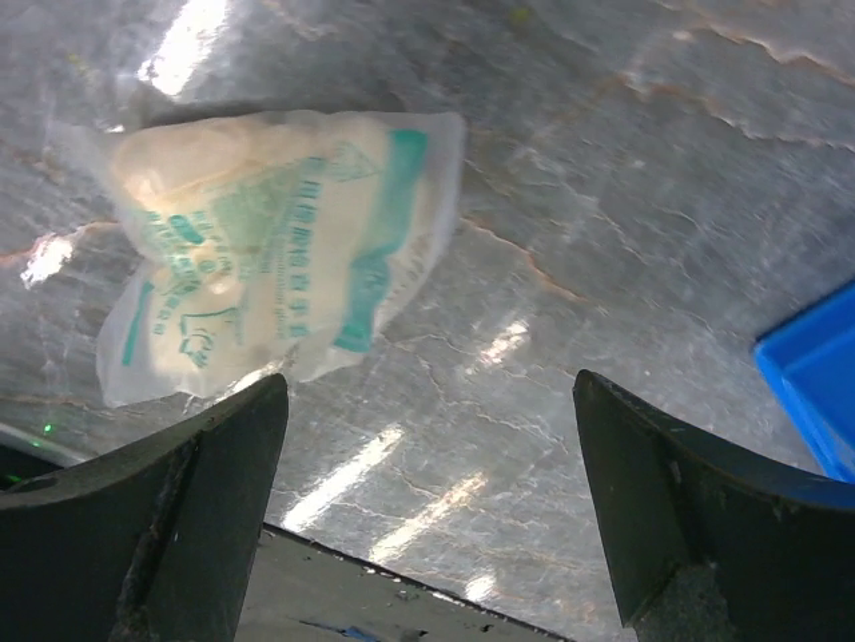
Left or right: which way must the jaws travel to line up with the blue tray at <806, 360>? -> right
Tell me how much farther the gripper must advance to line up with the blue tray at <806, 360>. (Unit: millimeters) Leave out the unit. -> 34
